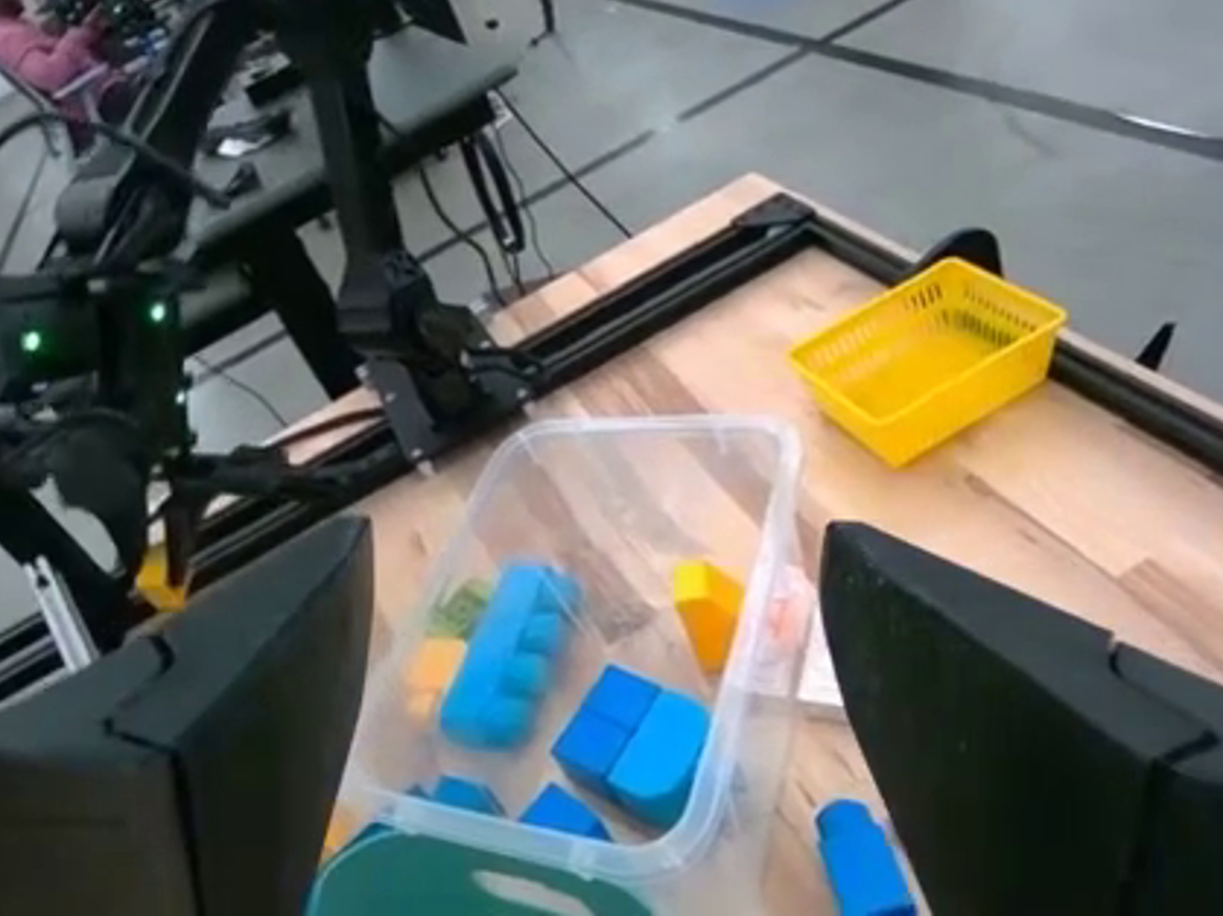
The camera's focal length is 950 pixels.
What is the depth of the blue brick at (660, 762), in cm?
51.2
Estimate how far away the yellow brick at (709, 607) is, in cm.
60.7
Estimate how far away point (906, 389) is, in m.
0.702
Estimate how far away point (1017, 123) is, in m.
2.522
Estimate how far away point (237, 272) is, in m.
1.278
